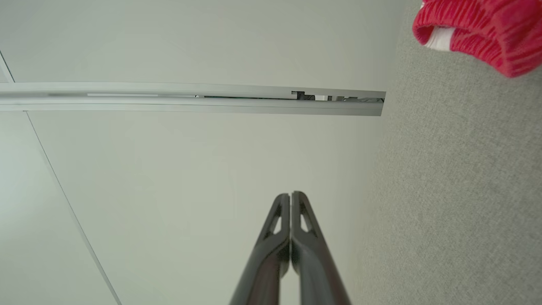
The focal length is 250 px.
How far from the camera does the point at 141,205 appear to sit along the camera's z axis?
83.7cm

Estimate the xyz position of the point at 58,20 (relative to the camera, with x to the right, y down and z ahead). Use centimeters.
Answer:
(-51.7, -32.0, 65.8)

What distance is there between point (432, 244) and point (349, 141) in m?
0.531

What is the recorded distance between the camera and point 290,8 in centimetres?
61.0

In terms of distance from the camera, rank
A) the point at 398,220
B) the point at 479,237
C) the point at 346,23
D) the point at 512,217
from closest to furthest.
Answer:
the point at 512,217, the point at 479,237, the point at 398,220, the point at 346,23

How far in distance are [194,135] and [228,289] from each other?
0.620 m

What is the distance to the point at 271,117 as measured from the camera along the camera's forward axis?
712 mm

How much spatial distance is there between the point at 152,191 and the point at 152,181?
0.038 meters

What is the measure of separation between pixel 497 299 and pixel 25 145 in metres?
1.084

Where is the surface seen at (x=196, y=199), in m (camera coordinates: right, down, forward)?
(-0.240, 0.153, 0.819)

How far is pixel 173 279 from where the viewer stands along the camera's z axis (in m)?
0.947

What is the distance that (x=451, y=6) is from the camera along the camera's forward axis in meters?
0.139

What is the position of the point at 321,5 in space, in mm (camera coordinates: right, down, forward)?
(116, -334, 600)

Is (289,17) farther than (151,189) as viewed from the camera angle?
No

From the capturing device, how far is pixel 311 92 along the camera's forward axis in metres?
0.682

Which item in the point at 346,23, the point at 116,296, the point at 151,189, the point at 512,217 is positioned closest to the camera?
the point at 512,217

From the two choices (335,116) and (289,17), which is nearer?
(289,17)

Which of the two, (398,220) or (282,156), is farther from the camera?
(282,156)

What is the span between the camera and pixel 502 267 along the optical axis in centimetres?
13.4

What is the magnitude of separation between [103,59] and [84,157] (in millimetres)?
298

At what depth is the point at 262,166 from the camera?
2.508 feet

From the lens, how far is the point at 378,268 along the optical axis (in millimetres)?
326

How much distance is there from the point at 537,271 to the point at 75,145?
0.974 m
